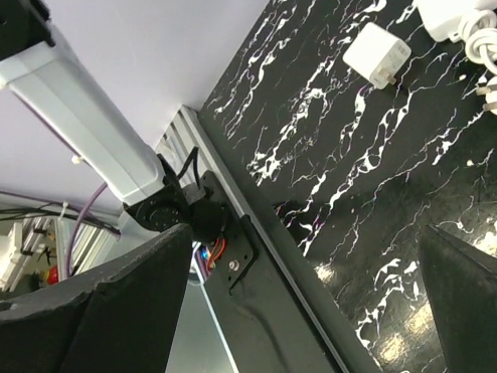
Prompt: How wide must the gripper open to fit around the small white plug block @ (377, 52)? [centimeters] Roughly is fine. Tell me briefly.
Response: The small white plug block @ (377, 52) is roughly 6 centimeters across.

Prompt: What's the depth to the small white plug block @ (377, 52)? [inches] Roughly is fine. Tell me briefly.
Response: The small white plug block @ (377, 52) lies at roughly 17 inches from the camera.

